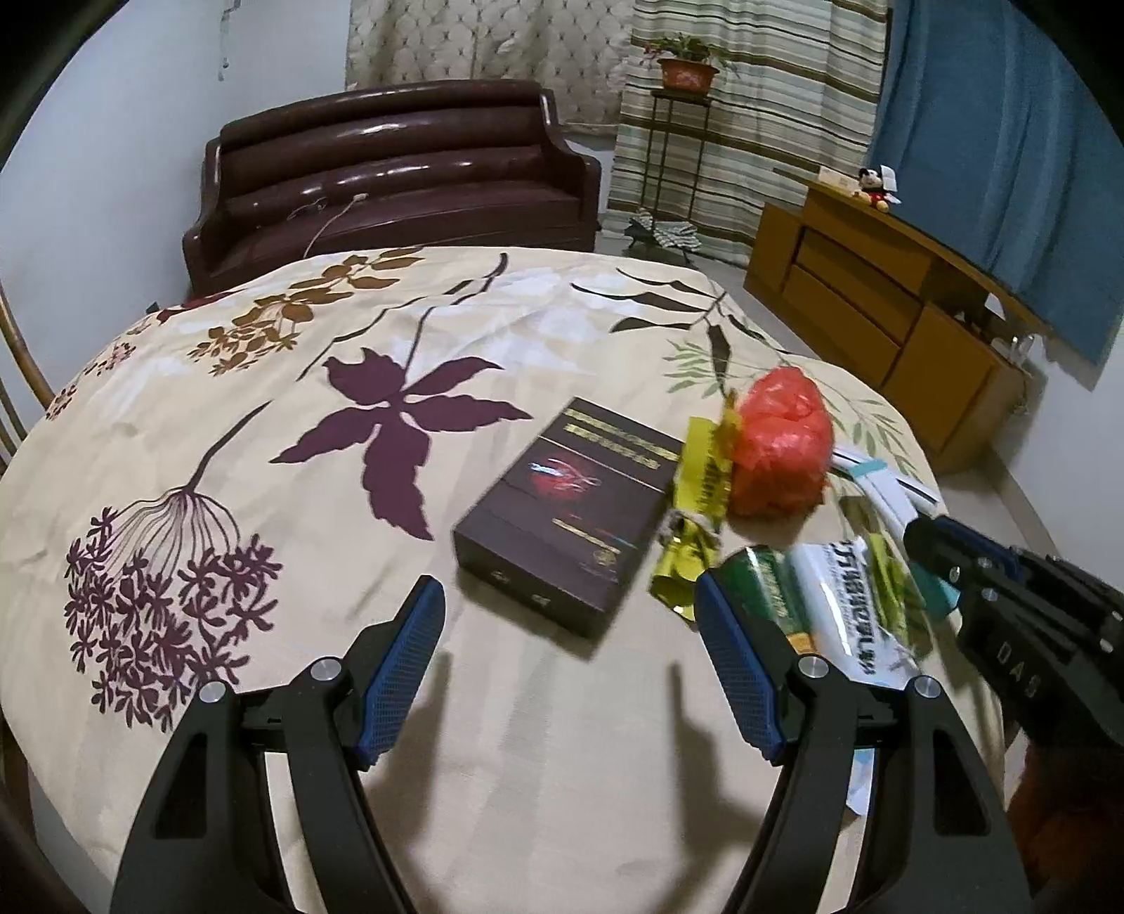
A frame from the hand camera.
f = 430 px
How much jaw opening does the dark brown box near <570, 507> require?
Just about 5.8 centimeters.
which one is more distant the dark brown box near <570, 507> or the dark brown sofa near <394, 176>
The dark brown sofa sits farther back.
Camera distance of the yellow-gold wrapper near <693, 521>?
Close to 15.4 centimeters.
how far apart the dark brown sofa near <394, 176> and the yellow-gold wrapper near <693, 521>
Looks like 222.3 centimeters.
